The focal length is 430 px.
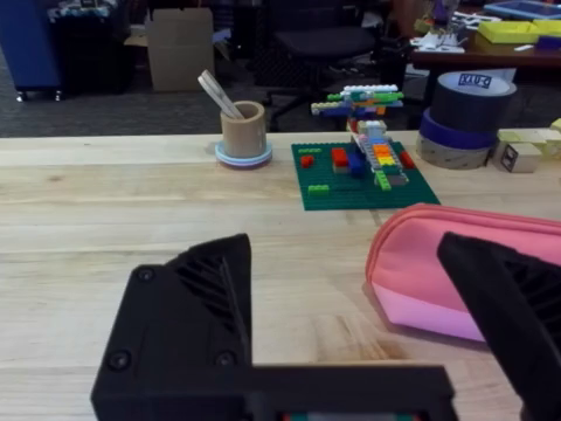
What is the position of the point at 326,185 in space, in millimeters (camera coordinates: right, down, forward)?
(55, -30, 516)

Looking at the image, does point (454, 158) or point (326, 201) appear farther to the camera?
point (454, 158)

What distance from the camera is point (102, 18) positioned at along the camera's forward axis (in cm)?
282.0

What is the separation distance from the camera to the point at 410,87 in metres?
2.47

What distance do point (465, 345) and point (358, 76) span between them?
293.2 centimetres

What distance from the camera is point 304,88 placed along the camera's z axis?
285.0cm

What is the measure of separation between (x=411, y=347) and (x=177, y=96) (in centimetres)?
298.7

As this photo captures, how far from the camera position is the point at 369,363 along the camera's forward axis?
338 mm

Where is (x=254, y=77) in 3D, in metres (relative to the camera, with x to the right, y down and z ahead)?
(-0.204, -1.016, 3.266)

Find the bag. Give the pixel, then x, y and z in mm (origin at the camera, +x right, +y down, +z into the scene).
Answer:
(426, 267), at (113, 44, 342)

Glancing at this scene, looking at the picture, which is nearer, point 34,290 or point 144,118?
point 34,290

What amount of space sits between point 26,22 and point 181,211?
2890mm

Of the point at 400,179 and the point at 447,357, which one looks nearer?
the point at 447,357

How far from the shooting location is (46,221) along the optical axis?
0.47 metres

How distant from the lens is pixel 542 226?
1.100 ft

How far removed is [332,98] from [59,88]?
2.97 metres

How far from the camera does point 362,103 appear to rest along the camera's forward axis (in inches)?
20.50

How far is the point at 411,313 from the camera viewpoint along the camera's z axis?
34.9 centimetres
